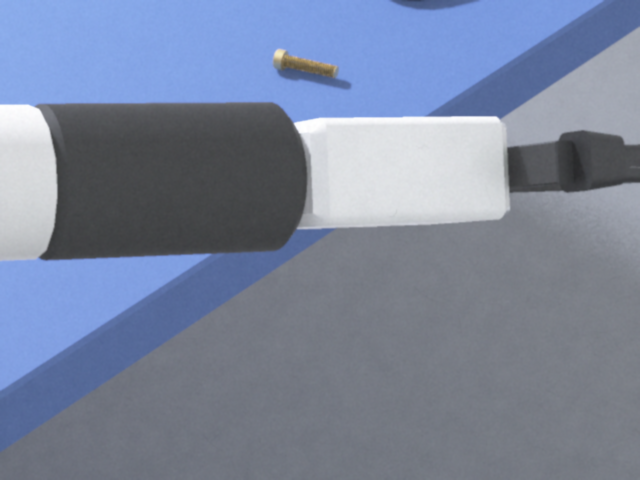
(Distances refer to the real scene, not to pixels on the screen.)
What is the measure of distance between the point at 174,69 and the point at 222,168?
388mm

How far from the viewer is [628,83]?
2.347 m

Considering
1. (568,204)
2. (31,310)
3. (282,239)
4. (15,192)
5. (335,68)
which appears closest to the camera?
(15,192)

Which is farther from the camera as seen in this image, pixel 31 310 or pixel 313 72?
pixel 313 72

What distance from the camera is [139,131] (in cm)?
56.0

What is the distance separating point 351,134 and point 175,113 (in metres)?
0.050

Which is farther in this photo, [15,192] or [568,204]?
[568,204]

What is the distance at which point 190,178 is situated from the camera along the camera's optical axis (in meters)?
0.562

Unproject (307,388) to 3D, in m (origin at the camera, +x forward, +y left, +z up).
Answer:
(1.998, 0.012, -0.143)

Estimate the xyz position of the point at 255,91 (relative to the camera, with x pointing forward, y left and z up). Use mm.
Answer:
(933, 29, 67)

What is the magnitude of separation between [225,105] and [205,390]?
1433 millimetres

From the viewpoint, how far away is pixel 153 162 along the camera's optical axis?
0.558 metres

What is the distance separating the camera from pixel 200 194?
564 mm

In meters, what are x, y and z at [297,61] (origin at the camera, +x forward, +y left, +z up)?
(0.938, 0.010, 0.081)

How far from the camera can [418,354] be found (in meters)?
2.028

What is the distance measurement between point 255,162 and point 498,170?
7.6 centimetres

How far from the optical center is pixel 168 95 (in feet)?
3.063

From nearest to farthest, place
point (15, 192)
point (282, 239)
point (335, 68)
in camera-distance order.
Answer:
point (15, 192), point (282, 239), point (335, 68)

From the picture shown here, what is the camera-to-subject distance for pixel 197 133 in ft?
1.860

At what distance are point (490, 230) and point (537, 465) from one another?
0.334 meters

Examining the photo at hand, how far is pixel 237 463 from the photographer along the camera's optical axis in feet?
6.321

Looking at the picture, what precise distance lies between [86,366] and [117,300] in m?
0.030
